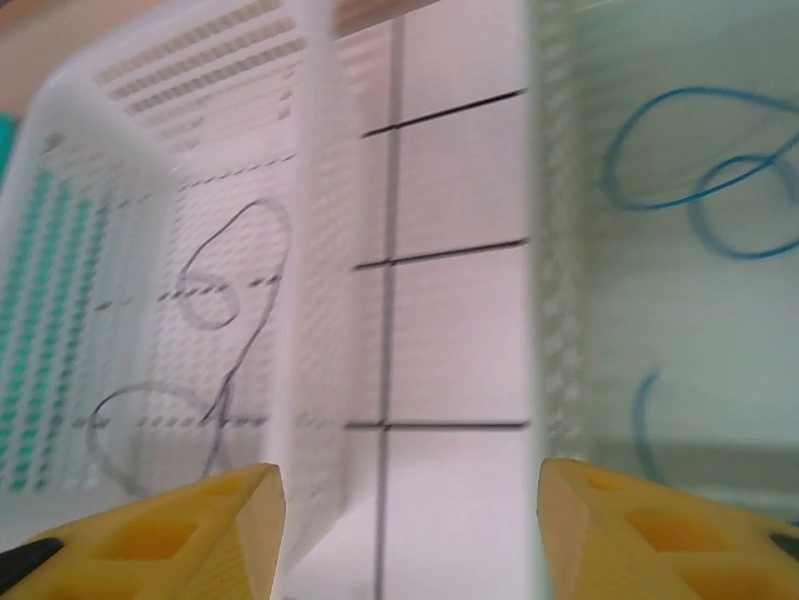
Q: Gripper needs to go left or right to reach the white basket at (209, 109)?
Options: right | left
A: left
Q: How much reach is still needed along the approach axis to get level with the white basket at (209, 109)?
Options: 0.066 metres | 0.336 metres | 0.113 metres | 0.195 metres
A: 0.336 metres
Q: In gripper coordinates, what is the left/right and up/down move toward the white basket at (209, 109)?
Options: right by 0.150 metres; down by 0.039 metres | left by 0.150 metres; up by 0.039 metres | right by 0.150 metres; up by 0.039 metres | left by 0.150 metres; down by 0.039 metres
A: left by 0.150 metres; up by 0.039 metres
